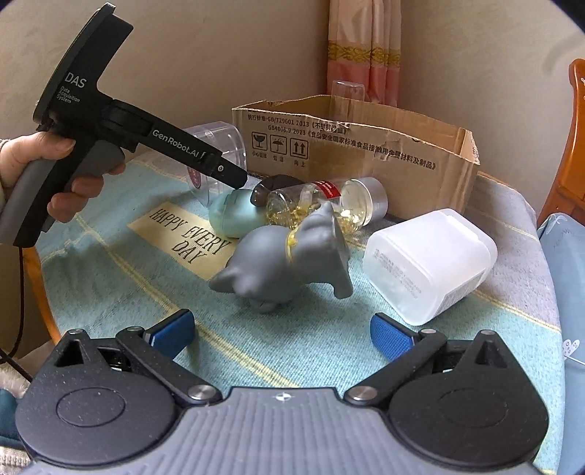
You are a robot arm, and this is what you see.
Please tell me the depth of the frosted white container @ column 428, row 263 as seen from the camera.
Close to 0.135 m.
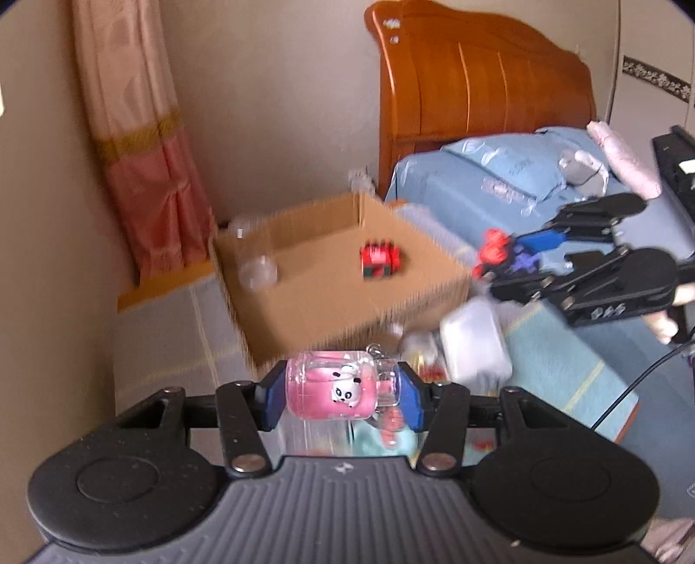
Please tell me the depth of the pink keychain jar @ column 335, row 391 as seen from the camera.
Close to 0.122 m.
